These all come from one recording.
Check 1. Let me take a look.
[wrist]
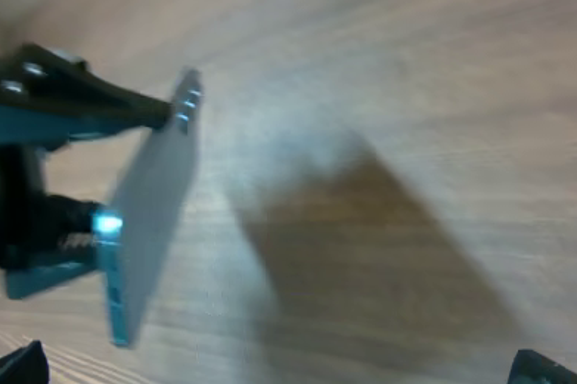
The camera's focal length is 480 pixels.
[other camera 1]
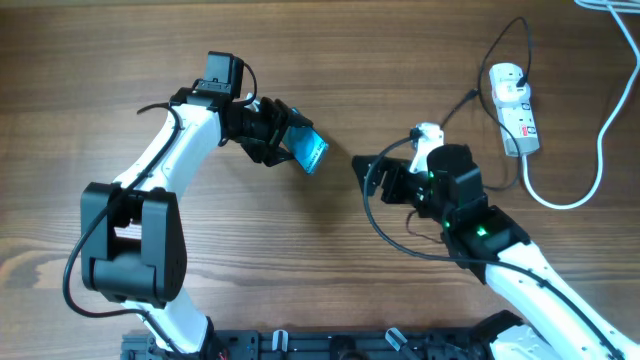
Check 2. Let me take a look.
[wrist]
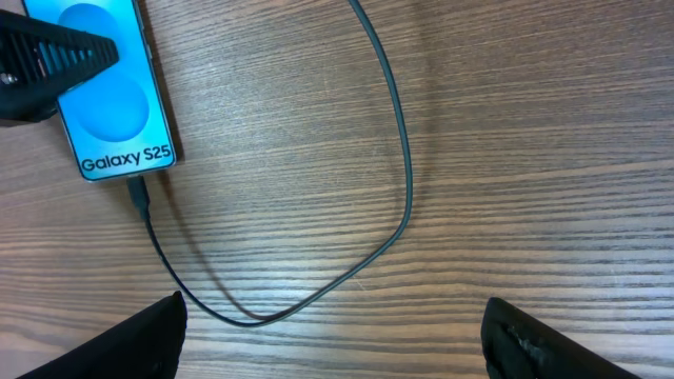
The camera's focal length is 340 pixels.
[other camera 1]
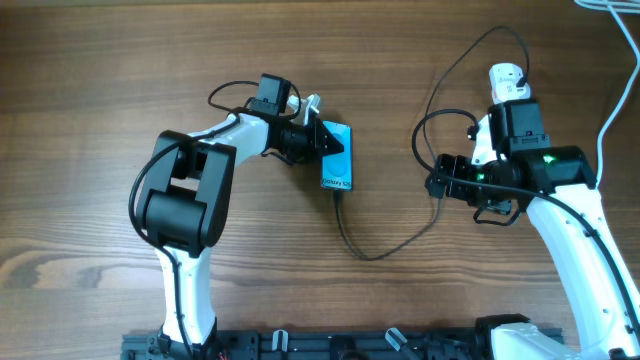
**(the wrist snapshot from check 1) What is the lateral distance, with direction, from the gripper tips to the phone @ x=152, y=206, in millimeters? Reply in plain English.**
For the phone @ x=152, y=206: 51 mm to the left.

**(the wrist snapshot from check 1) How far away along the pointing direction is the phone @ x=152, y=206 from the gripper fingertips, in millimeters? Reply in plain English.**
Around 103 mm forward.

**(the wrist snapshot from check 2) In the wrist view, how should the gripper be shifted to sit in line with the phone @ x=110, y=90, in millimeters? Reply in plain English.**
I'd say 163 mm to the left and 34 mm up.

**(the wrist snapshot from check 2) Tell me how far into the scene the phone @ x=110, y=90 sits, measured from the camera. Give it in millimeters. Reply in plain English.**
Roughly 247 mm.

